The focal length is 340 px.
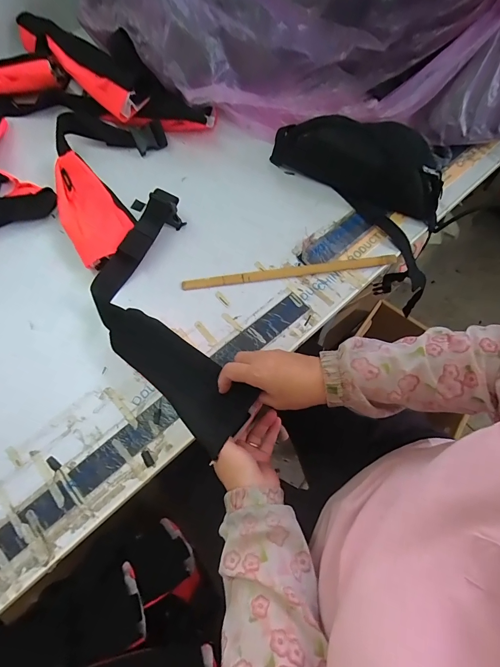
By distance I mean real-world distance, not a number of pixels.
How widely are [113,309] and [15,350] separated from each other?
0.526ft

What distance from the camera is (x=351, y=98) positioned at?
65.2 centimetres

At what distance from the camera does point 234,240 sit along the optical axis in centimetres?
57.6

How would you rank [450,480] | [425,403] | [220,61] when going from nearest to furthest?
[450,480] < [425,403] < [220,61]

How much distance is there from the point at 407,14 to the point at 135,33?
458 mm

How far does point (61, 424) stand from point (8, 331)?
175mm

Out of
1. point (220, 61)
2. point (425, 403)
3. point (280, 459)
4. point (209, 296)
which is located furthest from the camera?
point (280, 459)

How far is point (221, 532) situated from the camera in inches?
13.93

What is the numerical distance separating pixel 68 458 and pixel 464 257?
150.3 cm

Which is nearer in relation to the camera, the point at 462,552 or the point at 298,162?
the point at 462,552

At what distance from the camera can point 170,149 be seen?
0.63 meters

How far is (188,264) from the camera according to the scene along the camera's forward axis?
56.0 cm

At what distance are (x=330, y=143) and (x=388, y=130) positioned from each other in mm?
91

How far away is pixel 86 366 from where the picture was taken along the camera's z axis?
1.620 ft

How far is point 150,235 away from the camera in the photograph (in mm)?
535

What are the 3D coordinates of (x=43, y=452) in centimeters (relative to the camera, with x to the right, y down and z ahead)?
(-26.5, 15.4, 44.7)

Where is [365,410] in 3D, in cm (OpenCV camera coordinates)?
(12.8, 8.5, 36.6)

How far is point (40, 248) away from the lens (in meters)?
0.56

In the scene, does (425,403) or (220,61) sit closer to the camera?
(425,403)

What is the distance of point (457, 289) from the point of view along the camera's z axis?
1356mm

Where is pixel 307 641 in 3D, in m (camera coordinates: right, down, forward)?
(0.050, 0.265, 0.284)

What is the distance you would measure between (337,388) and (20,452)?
0.41 metres

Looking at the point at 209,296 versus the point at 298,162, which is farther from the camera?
the point at 298,162
